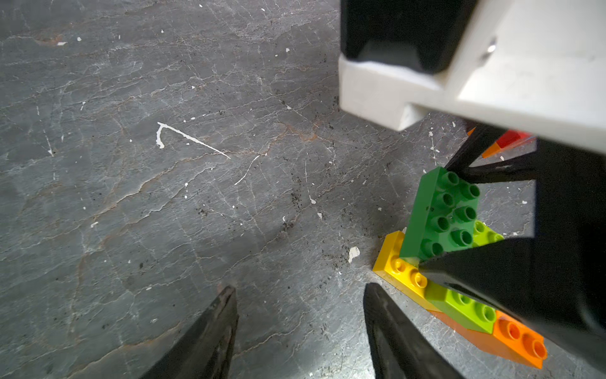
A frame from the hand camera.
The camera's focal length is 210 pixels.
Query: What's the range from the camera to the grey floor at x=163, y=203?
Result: 0.161 m.
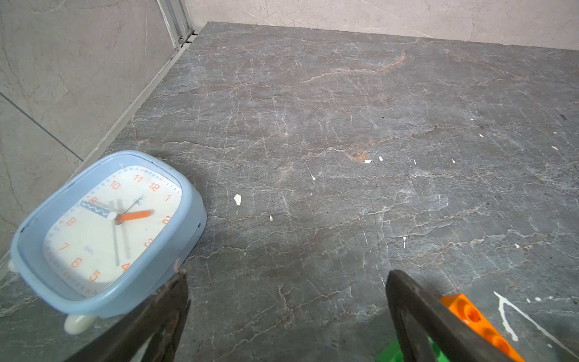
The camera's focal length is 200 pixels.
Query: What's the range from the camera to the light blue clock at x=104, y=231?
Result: 0.136 m.
